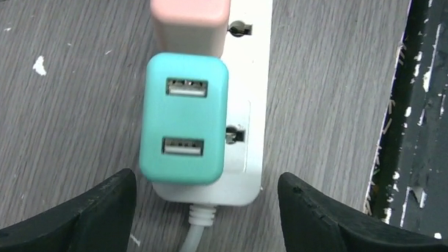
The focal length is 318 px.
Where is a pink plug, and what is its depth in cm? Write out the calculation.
Position in the image: (188, 2)
Endpoints: (151, 2), (229, 9)
Apparent span = √((229 - 151)² + (9 - 2)²) = 78 px
Physical span ≈ 2.4 cm
Distance from the camera = focal length × physical span / apparent span = 318 × 2.4 / 78 = 9.8 cm
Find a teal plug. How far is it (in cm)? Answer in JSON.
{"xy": [184, 117], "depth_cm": 9.5}
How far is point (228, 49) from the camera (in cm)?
14.4
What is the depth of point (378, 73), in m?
0.178
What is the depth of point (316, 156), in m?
0.173
